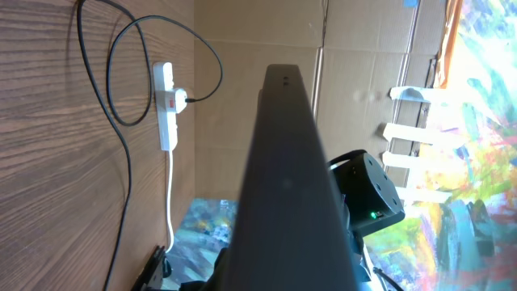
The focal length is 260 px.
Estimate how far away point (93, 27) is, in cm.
35.2
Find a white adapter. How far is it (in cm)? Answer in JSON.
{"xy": [171, 97], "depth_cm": 57.3}
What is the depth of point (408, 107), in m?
0.966
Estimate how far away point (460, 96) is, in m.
0.956
